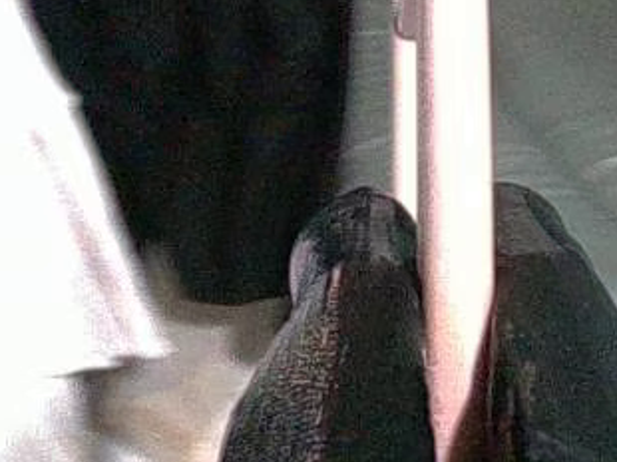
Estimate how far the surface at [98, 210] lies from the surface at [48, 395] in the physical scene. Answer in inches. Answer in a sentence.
The Euclidean distance from the surface at [48, 395] to the surface at [98, 210] measures 7.0 inches.
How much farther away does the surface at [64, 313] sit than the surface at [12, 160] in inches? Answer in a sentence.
The range offset of the surface at [64, 313] beyond the surface at [12, 160] is 3.3 inches.
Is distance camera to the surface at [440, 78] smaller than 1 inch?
no
